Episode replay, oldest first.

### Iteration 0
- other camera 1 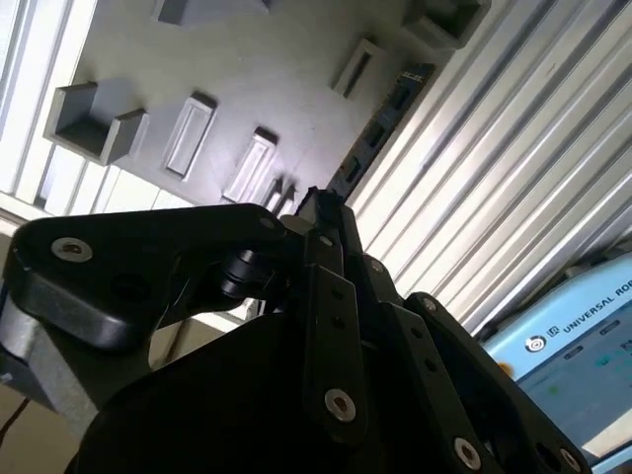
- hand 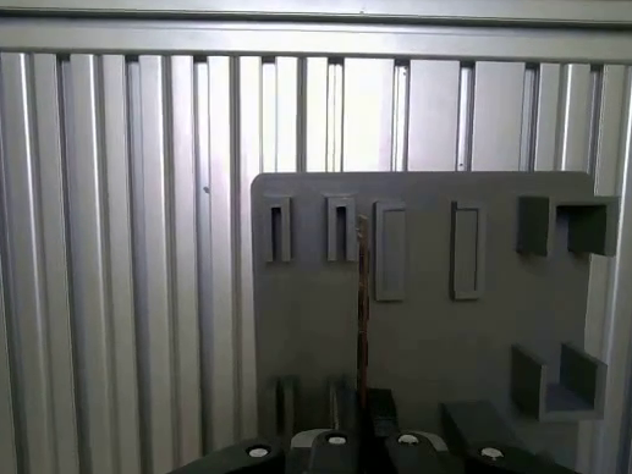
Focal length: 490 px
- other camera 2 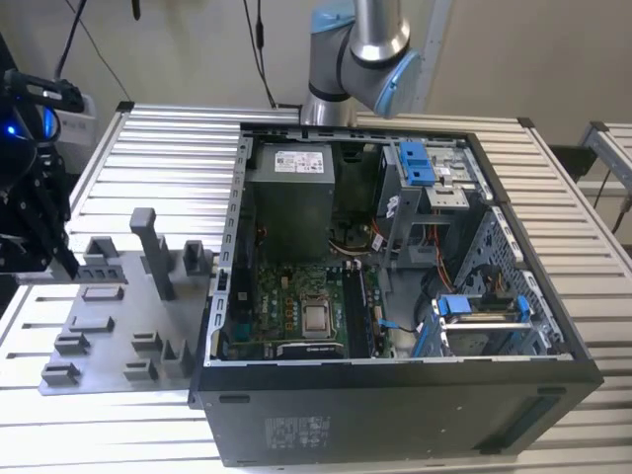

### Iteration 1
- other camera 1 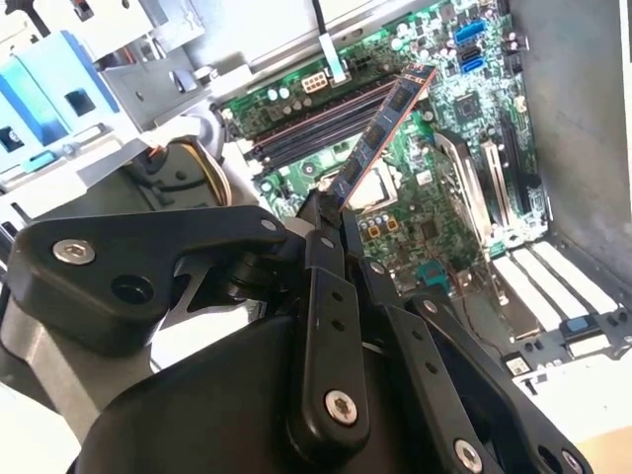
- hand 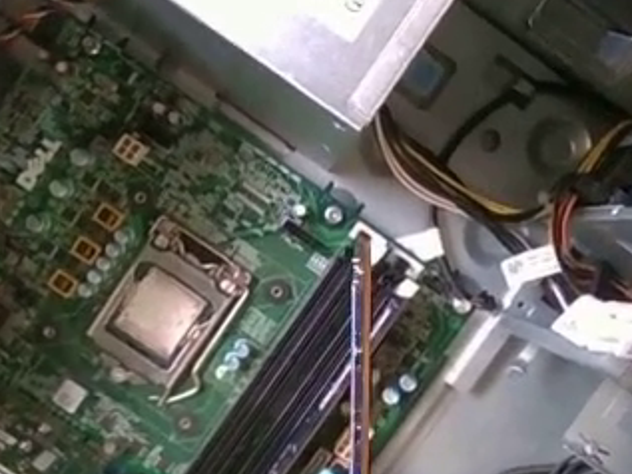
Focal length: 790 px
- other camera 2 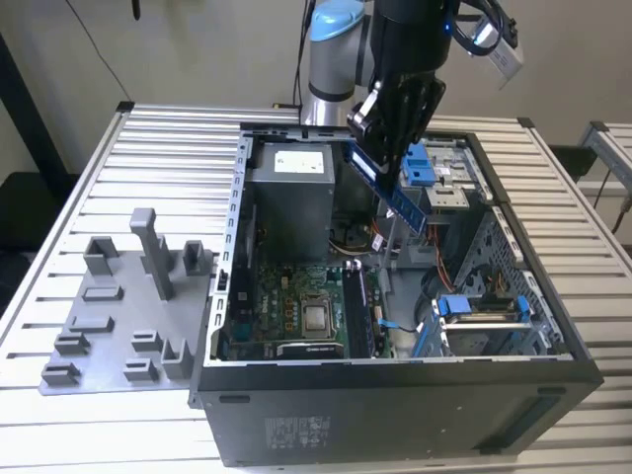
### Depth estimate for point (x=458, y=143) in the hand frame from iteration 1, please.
The depth is 37.1 cm.

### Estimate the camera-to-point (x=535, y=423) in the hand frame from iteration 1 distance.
The camera is 38.3 cm from point (x=535, y=423) in the hand frame from iteration 1.

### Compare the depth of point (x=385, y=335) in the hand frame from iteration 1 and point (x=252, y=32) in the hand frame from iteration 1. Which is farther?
That would be point (x=385, y=335) in the hand frame from iteration 1.

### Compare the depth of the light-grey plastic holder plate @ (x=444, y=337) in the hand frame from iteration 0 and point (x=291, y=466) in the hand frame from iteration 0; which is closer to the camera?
The closer one is point (x=291, y=466) in the hand frame from iteration 0.

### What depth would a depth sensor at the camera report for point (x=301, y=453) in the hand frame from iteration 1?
It's about 35.6 cm away.

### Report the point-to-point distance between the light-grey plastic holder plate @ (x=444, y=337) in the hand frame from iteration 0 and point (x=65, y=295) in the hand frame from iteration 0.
About 23.4 cm apart.

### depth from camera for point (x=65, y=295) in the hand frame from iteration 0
Roughly 29.4 cm.

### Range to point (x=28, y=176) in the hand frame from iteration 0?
I'd estimate 28.8 cm.

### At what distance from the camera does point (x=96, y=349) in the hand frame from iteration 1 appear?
Point (x=96, y=349) in the hand frame from iteration 1 sits about 35.7 cm away.

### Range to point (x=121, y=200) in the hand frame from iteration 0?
Estimated at 29.1 cm.

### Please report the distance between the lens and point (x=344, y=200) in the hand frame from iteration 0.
About 26.4 cm from the camera.

